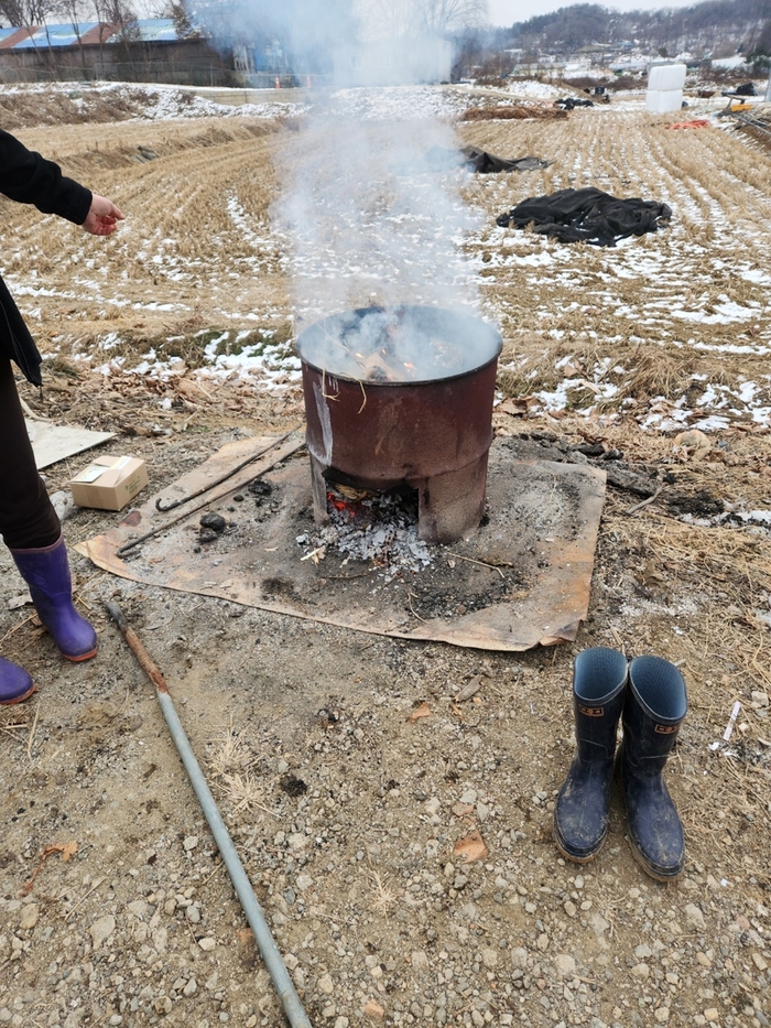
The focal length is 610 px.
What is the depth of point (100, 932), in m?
1.921
